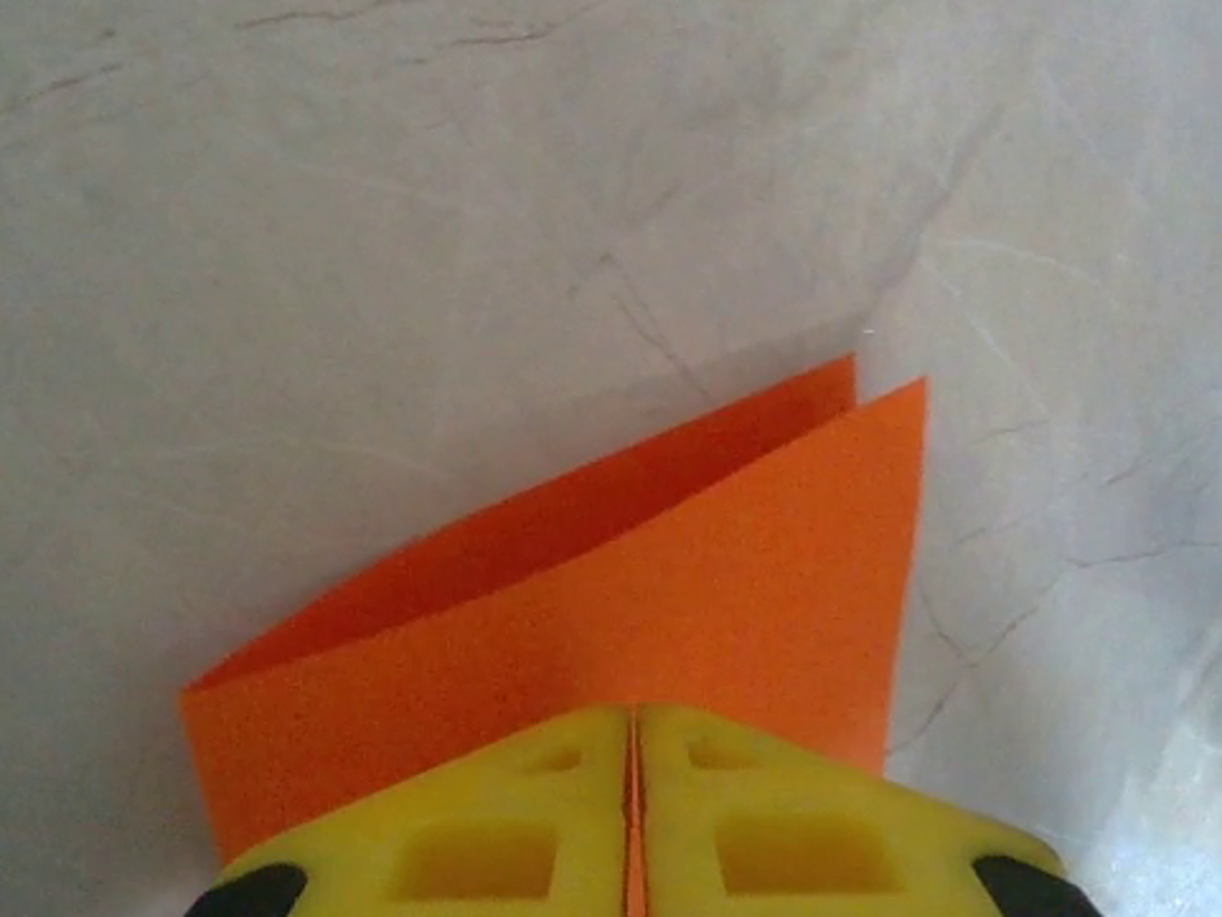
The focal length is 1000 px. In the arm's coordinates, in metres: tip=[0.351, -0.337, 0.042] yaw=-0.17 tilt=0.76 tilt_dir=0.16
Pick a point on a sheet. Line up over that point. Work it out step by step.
Sheet: pixel (590, 618)
Where the gripper would land: (516, 681)
Error right in the picture ~ 0.010 m
Error up in the picture ~ 0.004 m
Picture right, in the arm's axes = (cos(yaw), sin(yaw)) = (cos(-0.17), sin(-0.17)) = (0.986, -0.169)
Picture up, in the arm's axes = (-sin(yaw), cos(yaw)) = (0.169, 0.986)
Move = error right * picture right + error up * picture up = 0.010 * (0.986, -0.169) + 0.004 * (0.169, 0.986) = (0.011, 0.002) m
Goal = tip + move = (0.351, -0.337) + (0.011, 0.002) = (0.362, -0.335) m
Length of the move = sqrt(0.011**2 + 0.002**2) = 0.011 m
Lined up to begin with (within 0.02 m)? 0.011 < 0.02, so yes
